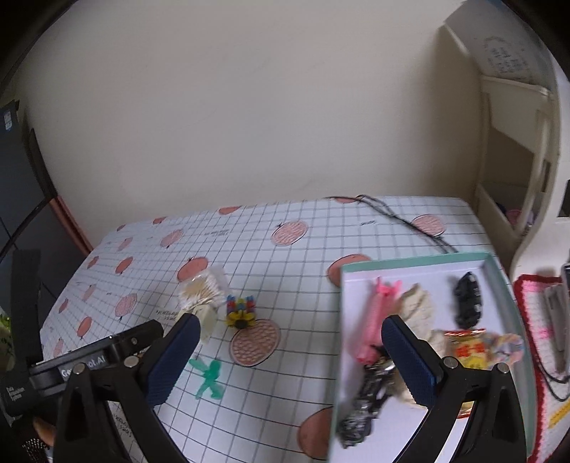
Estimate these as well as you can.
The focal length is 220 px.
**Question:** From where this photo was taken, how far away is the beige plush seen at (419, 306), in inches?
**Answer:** 6.6 inches

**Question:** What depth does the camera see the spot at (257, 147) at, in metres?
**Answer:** 0.490 metres

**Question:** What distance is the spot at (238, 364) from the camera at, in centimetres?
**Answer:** 24.0 centimetres

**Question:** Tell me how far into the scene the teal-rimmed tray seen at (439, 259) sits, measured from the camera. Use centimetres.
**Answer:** 24.6 centimetres

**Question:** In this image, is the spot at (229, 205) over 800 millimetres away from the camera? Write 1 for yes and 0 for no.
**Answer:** 0

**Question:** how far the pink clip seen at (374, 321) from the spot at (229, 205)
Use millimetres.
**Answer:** 540 millimetres

